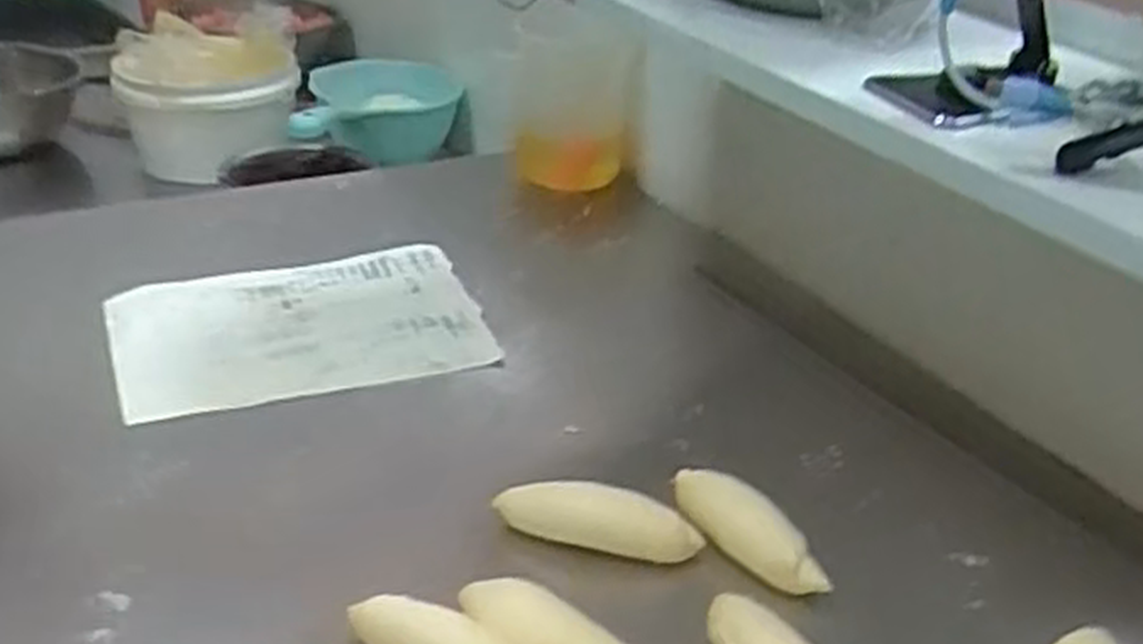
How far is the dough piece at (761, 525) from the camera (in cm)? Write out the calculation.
Endpoints: (685, 468), (822, 593)
Actual size: about 10.3 cm
Size in the image = sqrt((822 - 685)^2 + (593 - 468)^2) = 185 px
Focal length: about 1120 px
Depth = focal length * actual size / size in the image = 1120 * 10.3 / 185 = 62.4 cm
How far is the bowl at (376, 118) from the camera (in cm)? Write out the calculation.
Endpoints: (290, 116), (457, 116)
Actual size: about 19.9 cm
Size in the image = 457 - 290 = 167 px
Depth = focal length * actual size / size in the image = 1120 * 19.9 / 167 = 133.5 cm
